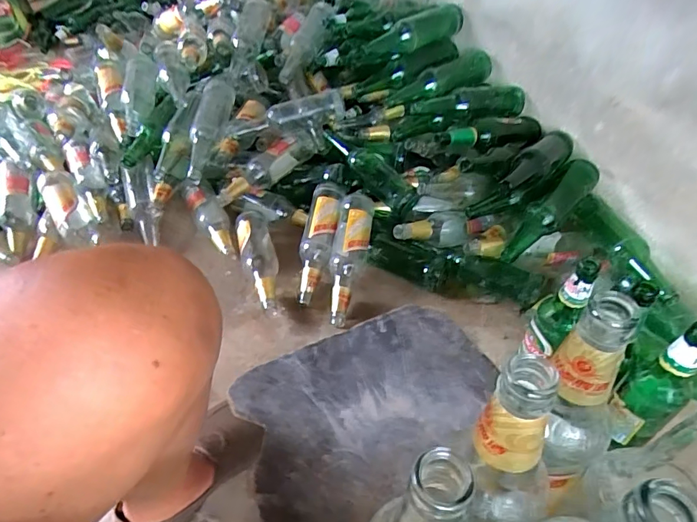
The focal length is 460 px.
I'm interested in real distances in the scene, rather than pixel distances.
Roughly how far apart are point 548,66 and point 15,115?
1282 mm

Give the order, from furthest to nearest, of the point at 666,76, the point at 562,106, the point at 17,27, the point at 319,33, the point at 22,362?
the point at 17,27, the point at 319,33, the point at 562,106, the point at 666,76, the point at 22,362

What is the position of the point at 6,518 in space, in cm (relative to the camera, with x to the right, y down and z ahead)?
(-17.3, 13.0, 23.4)

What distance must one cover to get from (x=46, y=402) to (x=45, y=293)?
51 mm

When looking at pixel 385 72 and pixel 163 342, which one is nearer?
pixel 163 342

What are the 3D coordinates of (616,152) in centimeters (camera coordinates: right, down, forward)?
(50.9, -20.5, 88.0)

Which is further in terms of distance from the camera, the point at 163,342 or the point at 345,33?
the point at 345,33

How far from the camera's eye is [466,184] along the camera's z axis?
90.4 cm

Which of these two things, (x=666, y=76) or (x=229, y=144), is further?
(x=229, y=144)

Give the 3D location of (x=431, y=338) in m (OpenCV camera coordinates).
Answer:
(0.102, 0.095, 0.565)

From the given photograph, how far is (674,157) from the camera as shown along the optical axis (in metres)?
0.788

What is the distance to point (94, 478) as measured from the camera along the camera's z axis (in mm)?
250

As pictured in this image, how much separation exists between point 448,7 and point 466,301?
24.64 inches

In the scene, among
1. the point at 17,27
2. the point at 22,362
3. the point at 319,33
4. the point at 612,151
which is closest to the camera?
the point at 22,362

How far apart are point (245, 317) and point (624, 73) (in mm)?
873

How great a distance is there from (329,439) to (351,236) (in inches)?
18.86

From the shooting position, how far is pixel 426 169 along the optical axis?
1.083 meters

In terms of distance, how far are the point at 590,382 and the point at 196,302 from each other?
0.756 feet

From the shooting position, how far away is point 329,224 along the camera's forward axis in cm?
91.9

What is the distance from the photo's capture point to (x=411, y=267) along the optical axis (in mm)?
904

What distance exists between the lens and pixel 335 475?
0.446m

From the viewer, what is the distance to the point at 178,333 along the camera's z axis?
24.1cm

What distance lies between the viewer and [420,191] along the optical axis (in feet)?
2.941
